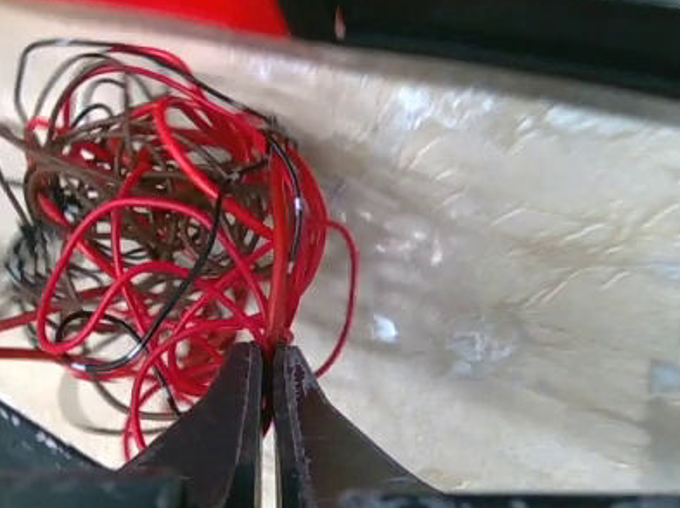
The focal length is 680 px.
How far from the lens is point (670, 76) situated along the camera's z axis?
0.136 metres

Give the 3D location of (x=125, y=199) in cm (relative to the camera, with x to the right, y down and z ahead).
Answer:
(-5.6, -1.4, 17.2)

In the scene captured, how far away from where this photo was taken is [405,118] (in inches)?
7.80

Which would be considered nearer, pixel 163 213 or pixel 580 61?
pixel 580 61

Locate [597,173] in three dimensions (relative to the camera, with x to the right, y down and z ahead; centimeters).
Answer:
(6.4, -2.0, 17.7)

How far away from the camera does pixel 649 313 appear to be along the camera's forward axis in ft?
0.579

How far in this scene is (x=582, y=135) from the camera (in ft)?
0.583

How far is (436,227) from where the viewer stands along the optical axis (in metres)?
0.199

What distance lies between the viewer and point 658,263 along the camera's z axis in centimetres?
17.4

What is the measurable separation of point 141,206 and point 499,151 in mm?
96

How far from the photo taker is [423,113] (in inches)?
7.70

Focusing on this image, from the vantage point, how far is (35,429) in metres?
0.299

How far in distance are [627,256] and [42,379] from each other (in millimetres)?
242

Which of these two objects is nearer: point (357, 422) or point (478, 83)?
point (478, 83)

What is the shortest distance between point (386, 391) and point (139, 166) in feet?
0.332

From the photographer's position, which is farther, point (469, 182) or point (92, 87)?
point (92, 87)
